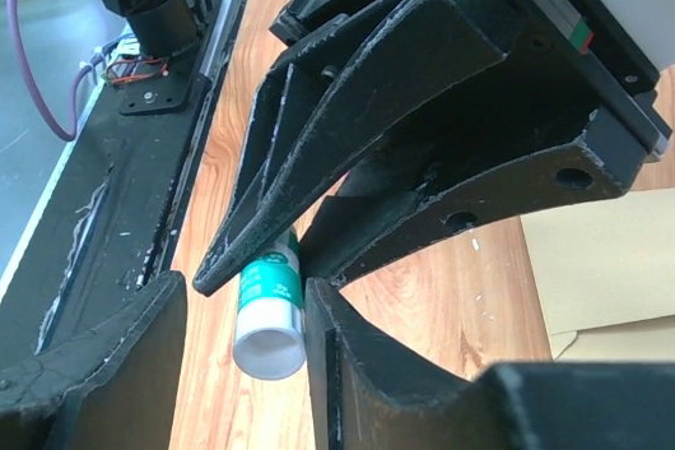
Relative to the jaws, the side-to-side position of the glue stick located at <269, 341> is 0.007 m right.
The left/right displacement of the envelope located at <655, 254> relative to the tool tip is 0.226 m right.
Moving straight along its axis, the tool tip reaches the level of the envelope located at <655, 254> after 0.101 m.
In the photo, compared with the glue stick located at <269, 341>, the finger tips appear higher.
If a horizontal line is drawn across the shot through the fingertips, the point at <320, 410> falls below it.
